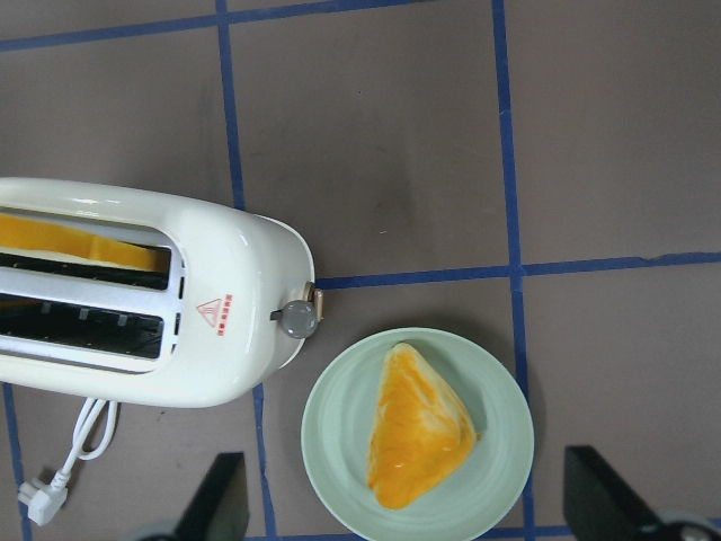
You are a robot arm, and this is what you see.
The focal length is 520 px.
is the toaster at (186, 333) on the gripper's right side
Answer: No
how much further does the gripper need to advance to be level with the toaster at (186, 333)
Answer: 6.0 inches
